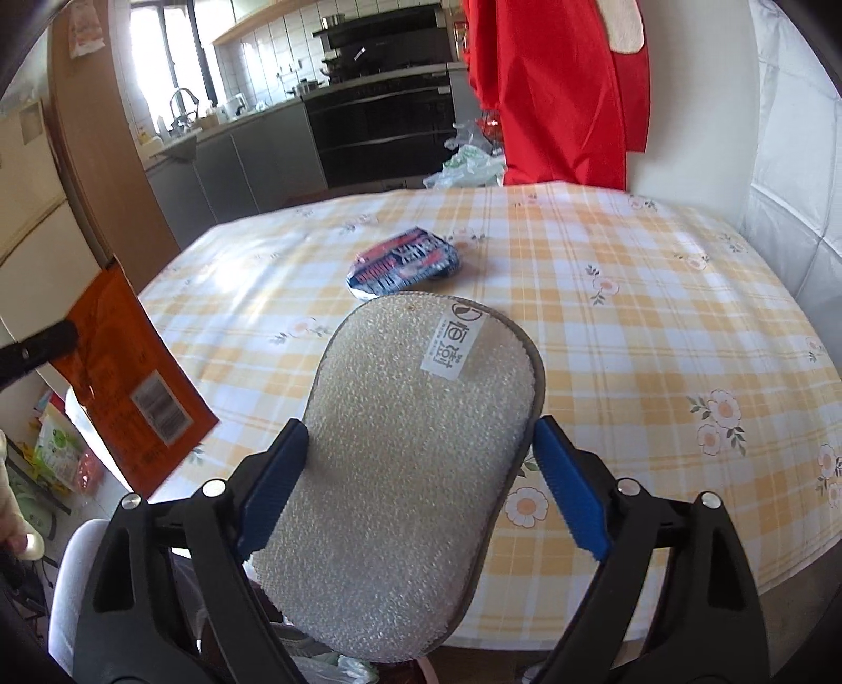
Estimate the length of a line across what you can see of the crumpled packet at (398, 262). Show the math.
True span ≈ 12.0 cm
Endpoints: (345, 281), (452, 245)
Span in pixels = √((452 − 345)² + (281 − 245)²) = 113 px
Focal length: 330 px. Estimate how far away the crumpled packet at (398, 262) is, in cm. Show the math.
Depth = focal length × true span / span in pixels = 330 × 12.0 / 113 = 35.0 cm
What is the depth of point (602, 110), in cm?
34.2
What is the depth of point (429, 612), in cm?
7.9
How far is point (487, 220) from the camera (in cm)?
42.4
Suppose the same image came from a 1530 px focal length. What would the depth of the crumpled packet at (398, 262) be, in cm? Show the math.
Depth = focal length × true span / span in pixels = 1530 × 12.0 / 113 = 162.5 cm
